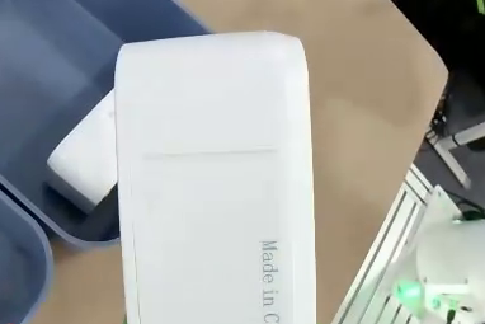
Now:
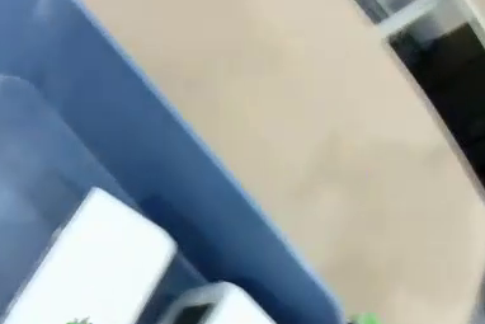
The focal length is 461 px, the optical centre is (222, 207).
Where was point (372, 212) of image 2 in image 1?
[307, 41]
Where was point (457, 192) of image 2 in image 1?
[401, 37]
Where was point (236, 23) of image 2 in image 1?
out of view
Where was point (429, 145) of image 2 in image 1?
out of view
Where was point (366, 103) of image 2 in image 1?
out of view
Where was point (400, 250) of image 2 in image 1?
[338, 71]
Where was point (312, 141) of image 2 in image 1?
out of view
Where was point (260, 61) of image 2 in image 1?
out of view
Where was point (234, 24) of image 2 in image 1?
out of view
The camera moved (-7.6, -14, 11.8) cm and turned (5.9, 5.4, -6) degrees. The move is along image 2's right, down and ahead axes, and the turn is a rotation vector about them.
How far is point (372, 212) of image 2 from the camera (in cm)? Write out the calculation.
In image 1: (307, 41)
Lens distortion: too large to triangulate
Depth by eye ≈ 43.2 cm
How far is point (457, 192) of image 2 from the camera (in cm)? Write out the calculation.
In image 1: (401, 37)
Lens distortion: too large to triangulate
Depth by eye ≈ 54.1 cm
